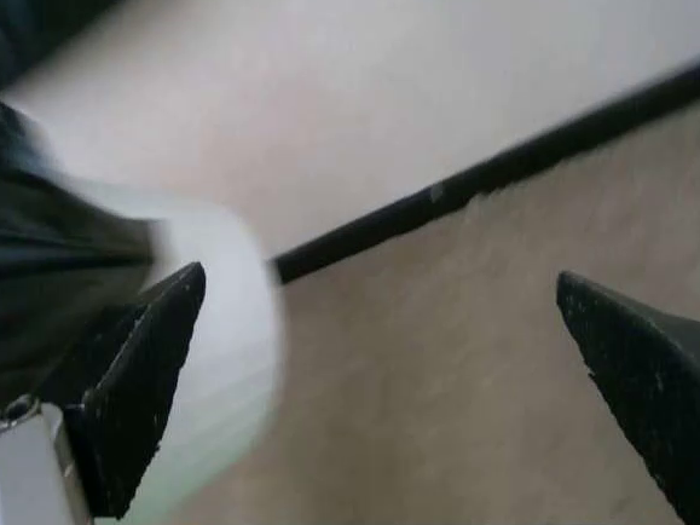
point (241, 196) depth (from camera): 560 millimeters
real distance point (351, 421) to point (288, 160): 281 millimeters
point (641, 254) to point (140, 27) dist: 582 millimeters
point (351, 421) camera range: 541 millimeters
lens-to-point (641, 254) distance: 465 millimeters
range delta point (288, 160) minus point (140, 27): 134 millimeters
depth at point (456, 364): 509 millimeters
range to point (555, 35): 429 millimeters
